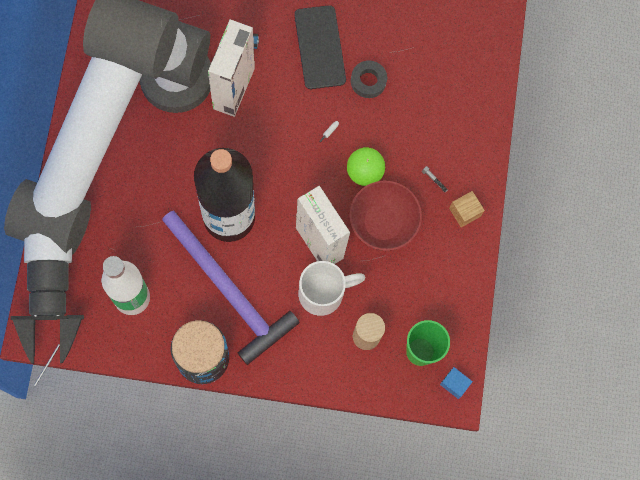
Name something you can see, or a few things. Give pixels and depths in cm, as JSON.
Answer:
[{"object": "block", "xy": [456, 383], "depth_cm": 187.9}]

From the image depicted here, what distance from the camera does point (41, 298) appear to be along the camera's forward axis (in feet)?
5.893

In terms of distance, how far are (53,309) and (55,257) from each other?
3.16 inches

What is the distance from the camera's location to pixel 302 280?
1.895 meters

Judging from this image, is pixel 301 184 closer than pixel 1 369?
Yes

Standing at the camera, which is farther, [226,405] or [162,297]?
[226,405]

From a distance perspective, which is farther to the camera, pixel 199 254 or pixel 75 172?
pixel 199 254

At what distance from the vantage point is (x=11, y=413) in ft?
8.203

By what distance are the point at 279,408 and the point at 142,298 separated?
750mm

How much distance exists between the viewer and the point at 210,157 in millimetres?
1704

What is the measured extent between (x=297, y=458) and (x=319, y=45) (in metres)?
0.934

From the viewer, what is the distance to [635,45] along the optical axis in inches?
108.88

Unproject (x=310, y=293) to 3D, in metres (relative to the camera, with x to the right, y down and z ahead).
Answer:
(-0.016, 0.089, 1.933)

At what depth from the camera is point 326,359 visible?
1.911 meters

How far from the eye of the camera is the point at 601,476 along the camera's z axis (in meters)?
2.515

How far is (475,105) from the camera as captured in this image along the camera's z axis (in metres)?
2.029

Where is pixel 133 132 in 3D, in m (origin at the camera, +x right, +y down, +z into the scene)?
(-0.319, -0.184, 1.994)

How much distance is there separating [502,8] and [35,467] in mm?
1352
